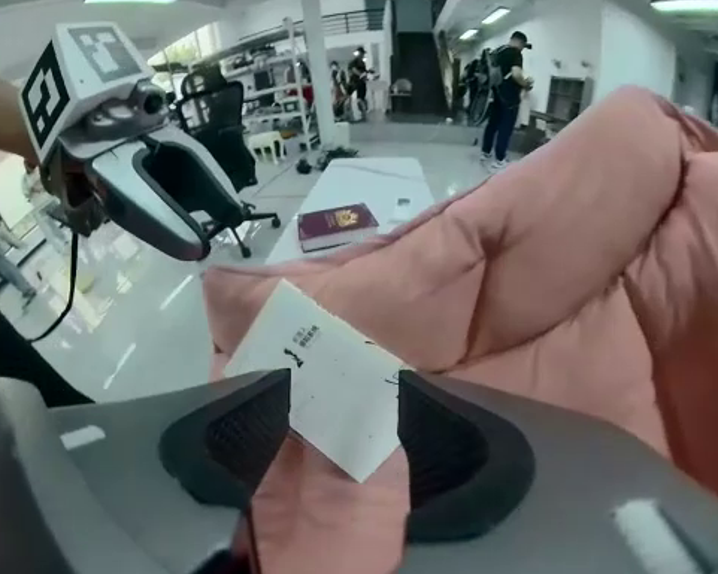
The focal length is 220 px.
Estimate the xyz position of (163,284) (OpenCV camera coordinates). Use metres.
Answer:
(-1.225, 0.009, 1.149)

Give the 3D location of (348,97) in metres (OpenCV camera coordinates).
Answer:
(-0.139, -3.215, 3.100)

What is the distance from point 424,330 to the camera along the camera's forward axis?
26.1 centimetres

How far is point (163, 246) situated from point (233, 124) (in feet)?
4.968

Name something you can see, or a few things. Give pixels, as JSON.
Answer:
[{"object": "book", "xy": [329, 373]}]

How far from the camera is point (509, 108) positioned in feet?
5.782

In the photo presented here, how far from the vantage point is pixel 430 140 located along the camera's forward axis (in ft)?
10.147

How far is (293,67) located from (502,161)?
3.031 m

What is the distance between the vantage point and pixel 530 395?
0.207 meters

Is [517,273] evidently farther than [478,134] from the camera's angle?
No

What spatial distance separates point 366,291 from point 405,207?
53.1 centimetres

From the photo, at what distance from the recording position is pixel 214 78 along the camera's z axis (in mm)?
884

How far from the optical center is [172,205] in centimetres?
11.3

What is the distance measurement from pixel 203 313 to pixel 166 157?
1096 mm

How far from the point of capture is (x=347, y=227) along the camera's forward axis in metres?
0.595

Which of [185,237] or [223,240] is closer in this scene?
[185,237]

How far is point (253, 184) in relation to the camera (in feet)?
3.883

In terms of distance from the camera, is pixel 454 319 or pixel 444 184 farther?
pixel 444 184
